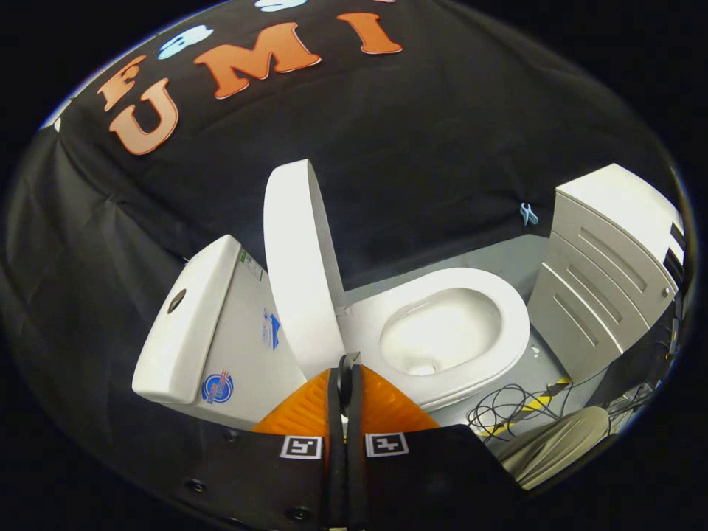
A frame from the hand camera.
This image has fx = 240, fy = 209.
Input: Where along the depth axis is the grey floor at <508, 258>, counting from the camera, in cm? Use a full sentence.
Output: Seen from the camera, the grey floor at <508, 258> lies at a depth of 105.5 cm.
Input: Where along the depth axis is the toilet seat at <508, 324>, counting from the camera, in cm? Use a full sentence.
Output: Seen from the camera, the toilet seat at <508, 324> lies at a depth of 40.7 cm.
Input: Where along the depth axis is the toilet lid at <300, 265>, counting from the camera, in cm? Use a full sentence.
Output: Seen from the camera, the toilet lid at <300, 265> lies at a depth of 13.9 cm.
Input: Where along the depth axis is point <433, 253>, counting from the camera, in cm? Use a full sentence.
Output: Seen from the camera, point <433, 253> lies at a depth of 120.0 cm.
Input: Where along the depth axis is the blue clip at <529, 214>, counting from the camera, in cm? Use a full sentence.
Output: Seen from the camera, the blue clip at <529, 214> lies at a depth of 102.2 cm.
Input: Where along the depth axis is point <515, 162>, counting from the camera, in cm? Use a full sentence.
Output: Seen from the camera, point <515, 162> lies at a depth of 86.2 cm.
